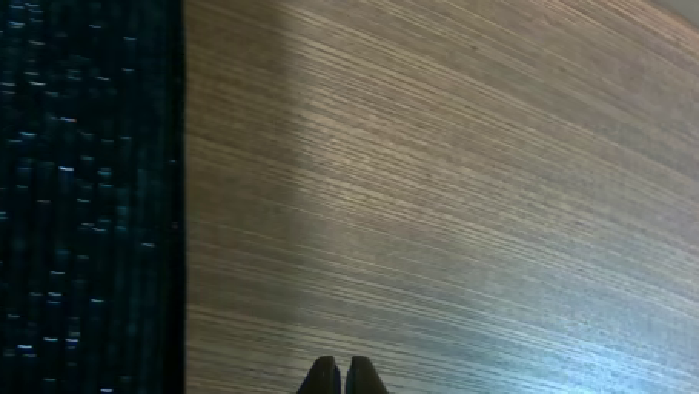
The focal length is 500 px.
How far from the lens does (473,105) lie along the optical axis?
0.841ft

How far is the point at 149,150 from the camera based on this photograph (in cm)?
8.4

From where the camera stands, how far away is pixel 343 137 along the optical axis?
0.23 meters

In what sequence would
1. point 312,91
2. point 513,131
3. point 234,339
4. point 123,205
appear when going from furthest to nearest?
point 513,131 → point 312,91 → point 234,339 → point 123,205

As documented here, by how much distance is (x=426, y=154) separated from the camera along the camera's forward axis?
245 mm

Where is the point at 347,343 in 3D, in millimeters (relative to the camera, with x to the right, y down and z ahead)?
(-1, 65, 222)

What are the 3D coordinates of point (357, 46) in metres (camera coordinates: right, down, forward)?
(0.004, -0.072, 0.240)

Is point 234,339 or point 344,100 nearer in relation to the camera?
point 234,339

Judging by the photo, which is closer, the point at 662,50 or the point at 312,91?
the point at 312,91

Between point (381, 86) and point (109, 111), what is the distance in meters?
0.17

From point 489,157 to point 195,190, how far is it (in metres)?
0.14

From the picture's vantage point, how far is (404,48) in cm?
24.8

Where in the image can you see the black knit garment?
(9,203)

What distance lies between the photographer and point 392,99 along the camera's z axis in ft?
0.80

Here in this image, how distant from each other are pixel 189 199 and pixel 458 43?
6.09 inches

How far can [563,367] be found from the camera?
255 mm

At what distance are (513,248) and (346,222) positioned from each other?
9.0 centimetres

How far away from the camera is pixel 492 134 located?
258mm
